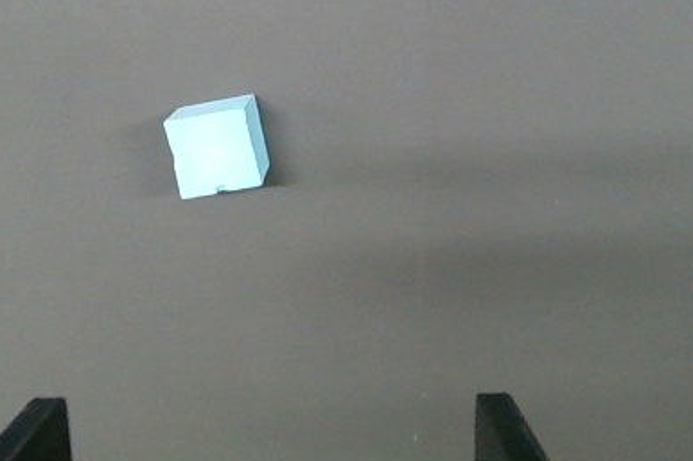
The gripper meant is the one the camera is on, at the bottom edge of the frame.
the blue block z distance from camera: 0.505 meters
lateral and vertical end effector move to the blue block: 0.065 meters left and 0.060 meters up
